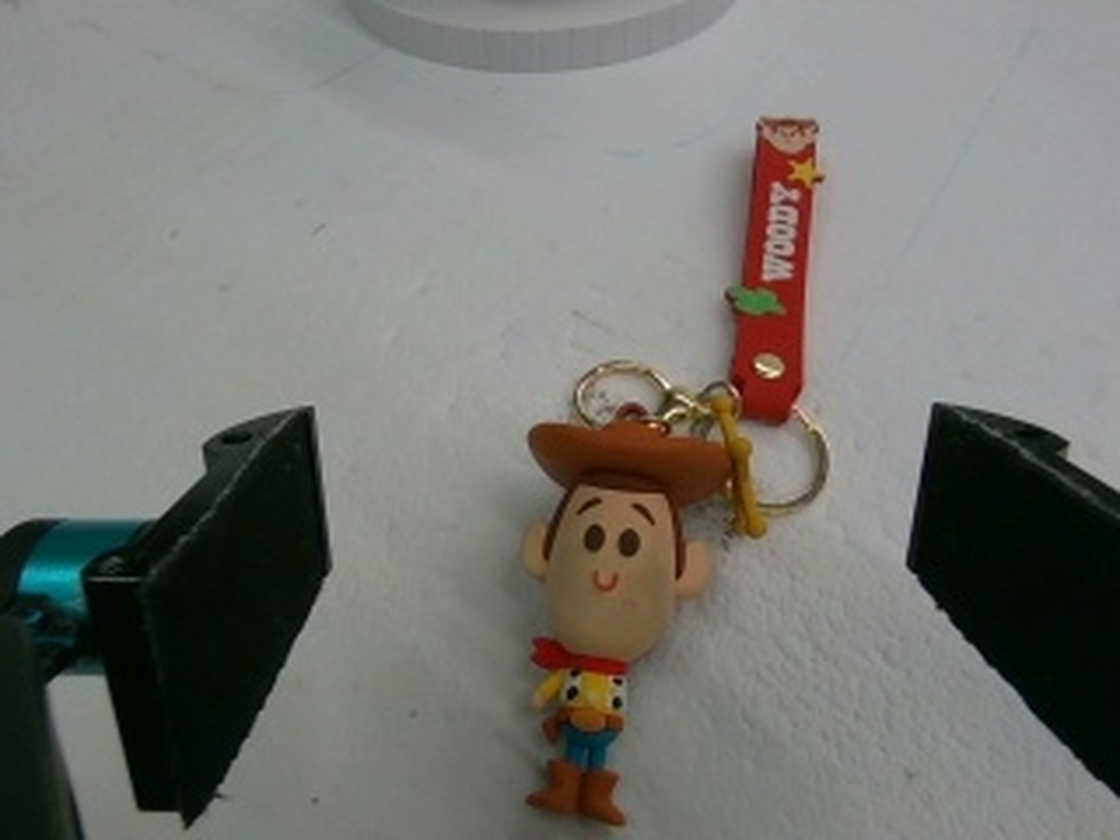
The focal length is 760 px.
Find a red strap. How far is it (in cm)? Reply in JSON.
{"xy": [768, 299], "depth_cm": 19.3}
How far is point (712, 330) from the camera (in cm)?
19.6
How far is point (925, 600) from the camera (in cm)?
15.1
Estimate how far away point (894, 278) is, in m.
0.205
